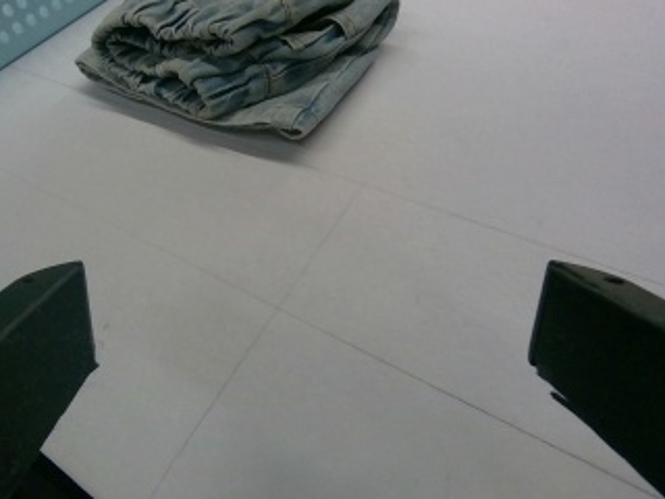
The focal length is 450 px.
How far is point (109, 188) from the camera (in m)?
0.289
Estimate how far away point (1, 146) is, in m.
0.332
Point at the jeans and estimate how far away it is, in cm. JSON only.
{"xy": [240, 63], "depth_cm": 27.7}
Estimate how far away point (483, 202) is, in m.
0.242
